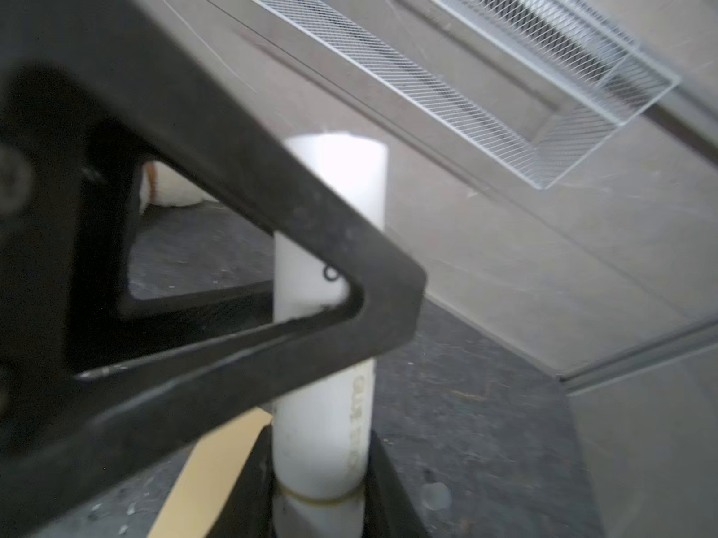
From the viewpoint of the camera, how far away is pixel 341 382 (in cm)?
6.4

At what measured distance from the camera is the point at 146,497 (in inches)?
10.22

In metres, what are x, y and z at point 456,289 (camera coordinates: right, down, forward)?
(0.195, 0.040, 0.658)

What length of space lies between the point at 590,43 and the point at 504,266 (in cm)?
32.8

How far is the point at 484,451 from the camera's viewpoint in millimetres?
495

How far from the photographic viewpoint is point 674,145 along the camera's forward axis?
446mm

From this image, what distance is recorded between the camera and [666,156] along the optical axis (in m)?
0.455

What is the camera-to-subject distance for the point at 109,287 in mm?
64

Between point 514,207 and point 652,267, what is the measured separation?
0.236 meters

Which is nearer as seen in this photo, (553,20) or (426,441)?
(553,20)

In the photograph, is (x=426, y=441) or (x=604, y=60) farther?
(x=426, y=441)

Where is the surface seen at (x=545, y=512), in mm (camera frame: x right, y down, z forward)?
(273, 339, 489)

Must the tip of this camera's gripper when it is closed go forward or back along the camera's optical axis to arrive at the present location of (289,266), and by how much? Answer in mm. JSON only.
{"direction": "back", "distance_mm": 34}

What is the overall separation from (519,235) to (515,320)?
202 millimetres

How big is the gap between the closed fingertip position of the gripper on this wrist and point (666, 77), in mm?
411

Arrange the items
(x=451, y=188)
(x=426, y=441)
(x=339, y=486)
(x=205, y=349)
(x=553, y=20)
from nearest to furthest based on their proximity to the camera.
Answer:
(x=205, y=349) < (x=339, y=486) < (x=553, y=20) < (x=426, y=441) < (x=451, y=188)

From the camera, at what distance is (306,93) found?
480mm

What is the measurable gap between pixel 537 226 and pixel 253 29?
54.1 cm

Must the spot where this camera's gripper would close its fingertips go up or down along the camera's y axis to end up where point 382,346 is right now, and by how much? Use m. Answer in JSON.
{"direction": "up", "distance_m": 0.036}

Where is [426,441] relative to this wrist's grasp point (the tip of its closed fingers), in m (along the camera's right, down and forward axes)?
(0.108, 0.184, 0.359)

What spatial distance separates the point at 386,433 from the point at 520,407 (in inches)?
12.19

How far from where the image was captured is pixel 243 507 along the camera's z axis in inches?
2.31

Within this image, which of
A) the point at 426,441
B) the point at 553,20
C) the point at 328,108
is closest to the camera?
the point at 553,20

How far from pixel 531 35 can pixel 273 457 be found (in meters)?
0.467

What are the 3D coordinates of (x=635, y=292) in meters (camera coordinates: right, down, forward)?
(0.471, 0.039, 0.589)

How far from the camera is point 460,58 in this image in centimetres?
42.2

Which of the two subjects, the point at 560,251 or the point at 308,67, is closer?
the point at 308,67
